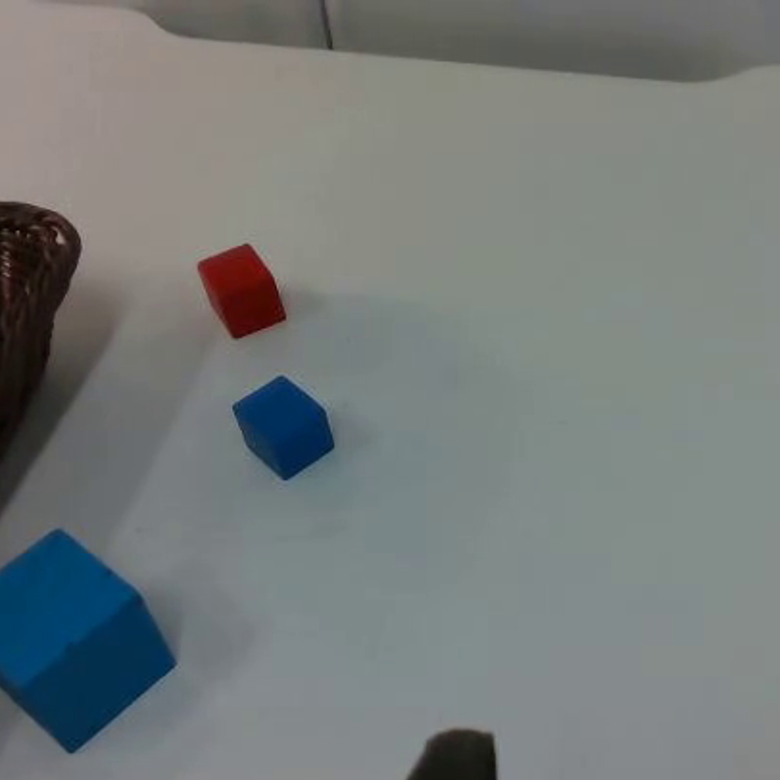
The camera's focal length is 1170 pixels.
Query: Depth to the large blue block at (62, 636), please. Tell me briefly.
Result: Estimated at 407 millimeters.
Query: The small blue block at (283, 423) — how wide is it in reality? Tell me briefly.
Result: Maybe 36 millimeters.
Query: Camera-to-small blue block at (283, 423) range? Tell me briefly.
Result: 503 millimeters, roughly.
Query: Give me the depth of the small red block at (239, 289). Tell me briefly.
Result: I'd say 560 millimeters.
